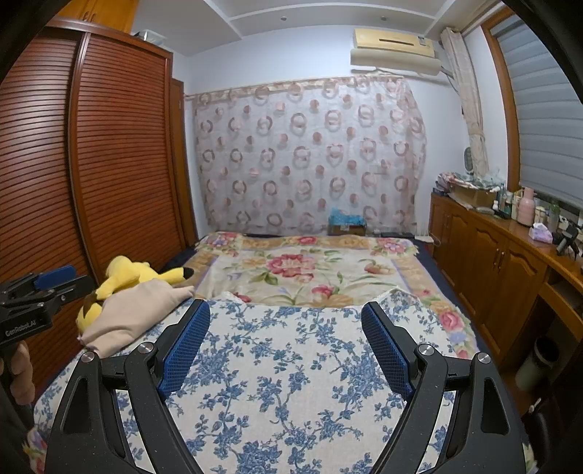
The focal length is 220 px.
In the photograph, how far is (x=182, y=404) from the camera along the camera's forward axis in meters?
0.222

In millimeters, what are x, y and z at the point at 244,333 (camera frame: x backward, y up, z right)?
(-366, -159, -70)

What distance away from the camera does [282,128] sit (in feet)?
6.232

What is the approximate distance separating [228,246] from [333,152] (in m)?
1.255

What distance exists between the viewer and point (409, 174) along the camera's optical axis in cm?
177.7

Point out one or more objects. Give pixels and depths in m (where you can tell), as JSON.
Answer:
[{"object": "beige garment", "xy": [139, 310], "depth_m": 0.364}, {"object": "yellow plush toy", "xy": [135, 274], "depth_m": 0.649}, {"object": "floral blanket", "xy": [302, 270], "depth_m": 1.120}, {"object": "patterned curtain", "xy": [310, 153], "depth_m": 1.943}, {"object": "slatted wooden wardrobe", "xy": [91, 164]}]

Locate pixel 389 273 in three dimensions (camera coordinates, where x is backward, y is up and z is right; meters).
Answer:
(-1.019, -0.157, 0.514)

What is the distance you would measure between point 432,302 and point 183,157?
2.345 metres

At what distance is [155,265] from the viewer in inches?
44.11

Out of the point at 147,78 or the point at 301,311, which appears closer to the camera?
the point at 301,311

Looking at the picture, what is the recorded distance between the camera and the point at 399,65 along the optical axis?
138.0 cm

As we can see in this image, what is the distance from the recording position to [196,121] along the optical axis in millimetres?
1978

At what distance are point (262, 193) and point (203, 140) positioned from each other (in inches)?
33.57

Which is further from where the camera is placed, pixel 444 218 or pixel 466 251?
pixel 444 218

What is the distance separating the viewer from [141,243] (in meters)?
1.018

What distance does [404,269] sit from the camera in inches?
41.01

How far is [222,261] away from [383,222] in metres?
1.505

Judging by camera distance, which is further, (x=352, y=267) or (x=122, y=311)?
(x=352, y=267)
